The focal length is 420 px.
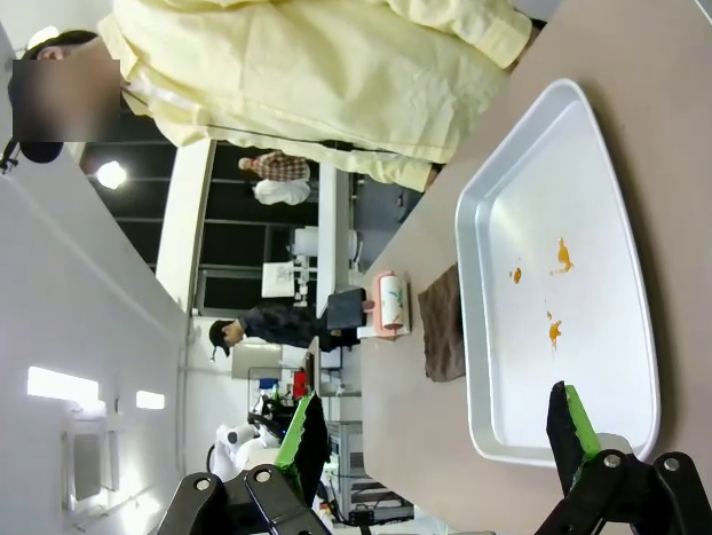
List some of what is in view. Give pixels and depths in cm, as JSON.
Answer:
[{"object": "tray", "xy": [497, 392], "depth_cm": 48.1}]

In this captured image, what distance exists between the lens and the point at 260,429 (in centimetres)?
109.0

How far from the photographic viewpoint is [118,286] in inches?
133.77

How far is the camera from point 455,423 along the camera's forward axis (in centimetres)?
59.1

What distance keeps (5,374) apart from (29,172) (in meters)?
1.152

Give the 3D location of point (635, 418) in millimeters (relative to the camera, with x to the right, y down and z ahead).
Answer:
(218, 116, 259)

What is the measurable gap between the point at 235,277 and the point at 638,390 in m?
6.664

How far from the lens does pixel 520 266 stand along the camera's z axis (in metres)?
0.454

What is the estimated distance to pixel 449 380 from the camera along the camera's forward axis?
617 mm

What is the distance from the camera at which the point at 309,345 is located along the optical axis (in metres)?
2.563

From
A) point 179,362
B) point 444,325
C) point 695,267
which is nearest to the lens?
point 695,267

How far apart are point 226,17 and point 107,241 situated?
323.3cm

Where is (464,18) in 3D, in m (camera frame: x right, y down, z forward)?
(0.157, -0.360, 0.519)

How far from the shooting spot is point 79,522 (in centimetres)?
206.8

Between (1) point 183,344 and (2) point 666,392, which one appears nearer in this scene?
(2) point 666,392

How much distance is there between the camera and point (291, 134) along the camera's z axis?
711mm

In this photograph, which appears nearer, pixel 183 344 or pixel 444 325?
pixel 444 325

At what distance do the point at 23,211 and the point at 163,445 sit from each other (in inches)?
139.37
